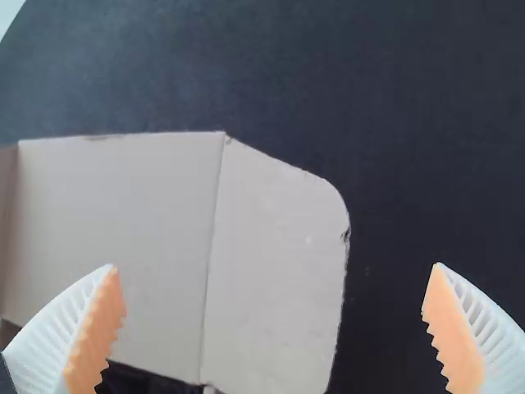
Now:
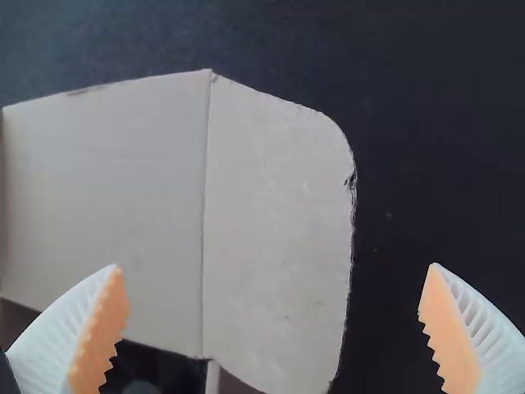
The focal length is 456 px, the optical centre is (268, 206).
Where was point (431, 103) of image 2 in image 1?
[415, 172]
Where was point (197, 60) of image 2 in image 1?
[202, 118]
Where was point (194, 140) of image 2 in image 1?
[204, 194]
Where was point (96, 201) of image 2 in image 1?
[108, 240]
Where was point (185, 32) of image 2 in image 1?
[191, 91]
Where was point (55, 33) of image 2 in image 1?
[64, 75]
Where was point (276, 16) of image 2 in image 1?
[277, 83]
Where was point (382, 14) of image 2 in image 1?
[376, 87]
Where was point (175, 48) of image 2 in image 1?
[181, 105]
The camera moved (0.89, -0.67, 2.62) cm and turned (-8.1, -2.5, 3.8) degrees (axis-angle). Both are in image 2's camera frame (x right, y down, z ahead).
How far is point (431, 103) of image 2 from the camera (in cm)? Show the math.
Match in image 1: (415, 172)
Lens distortion: too large to triangulate
Depth ≈ 26.8 cm
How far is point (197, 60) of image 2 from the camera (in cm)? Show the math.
Match in image 1: (202, 118)
Lens distortion: too large to triangulate
Depth ≈ 34.0 cm
